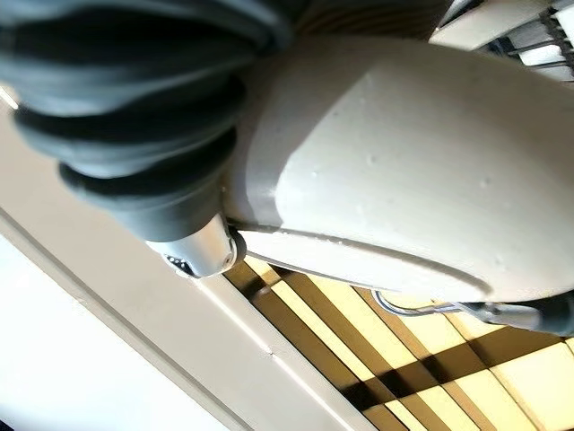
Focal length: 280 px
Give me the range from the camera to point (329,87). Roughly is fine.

~7 cm.

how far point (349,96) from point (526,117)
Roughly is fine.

~4 cm.

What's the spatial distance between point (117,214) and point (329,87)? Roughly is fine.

~6 cm.

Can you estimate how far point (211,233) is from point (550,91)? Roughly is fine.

~10 cm.

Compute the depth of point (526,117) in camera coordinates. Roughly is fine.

~6 cm.

